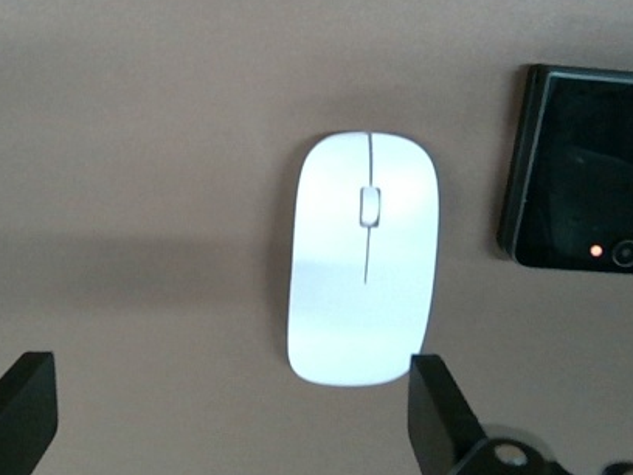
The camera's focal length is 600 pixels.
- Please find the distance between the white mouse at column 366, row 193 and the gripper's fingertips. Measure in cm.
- Something like 9.7 centimeters.
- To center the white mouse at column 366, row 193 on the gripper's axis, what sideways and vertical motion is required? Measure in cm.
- It's 4.7 centimeters to the right and 4.3 centimeters up.
